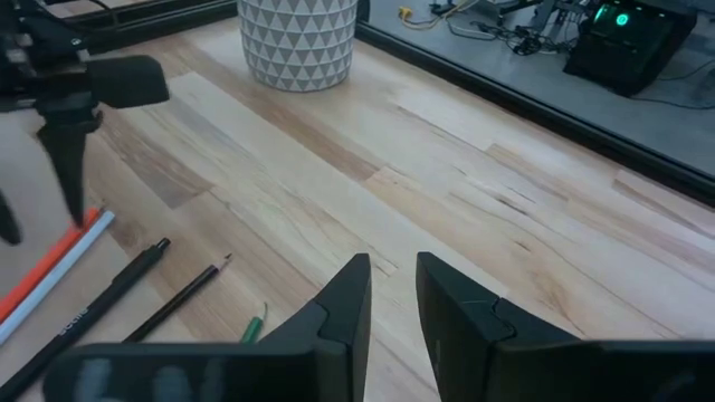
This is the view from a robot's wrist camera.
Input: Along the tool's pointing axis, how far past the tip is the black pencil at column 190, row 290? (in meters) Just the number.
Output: 0.110
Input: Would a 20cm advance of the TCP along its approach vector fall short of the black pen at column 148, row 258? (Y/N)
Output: N
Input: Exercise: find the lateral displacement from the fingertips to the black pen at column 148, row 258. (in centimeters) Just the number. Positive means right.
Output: -15.8
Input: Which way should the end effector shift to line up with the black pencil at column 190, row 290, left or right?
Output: left
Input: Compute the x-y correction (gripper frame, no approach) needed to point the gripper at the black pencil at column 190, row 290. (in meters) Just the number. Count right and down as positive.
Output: (-0.124, 0.085)
